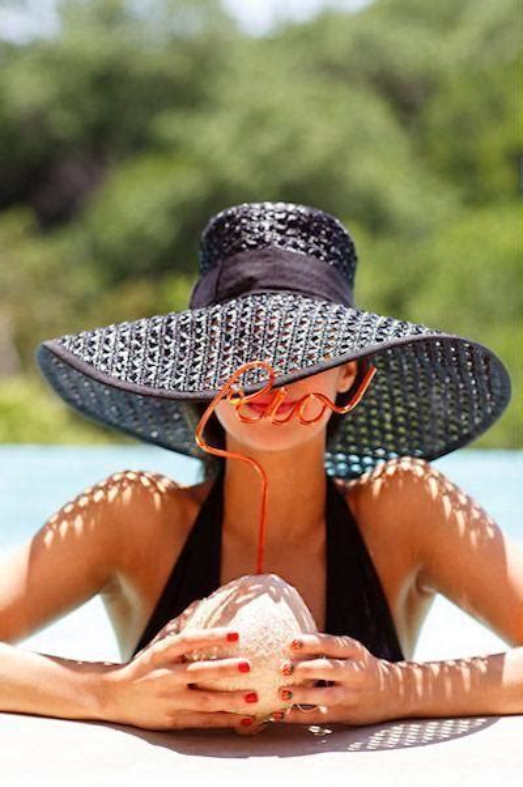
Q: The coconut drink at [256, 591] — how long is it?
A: 0.35 m, roughly.
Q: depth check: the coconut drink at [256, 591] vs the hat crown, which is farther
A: I think the hat crown.
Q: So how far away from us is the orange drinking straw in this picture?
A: Looks like 1.84 m.
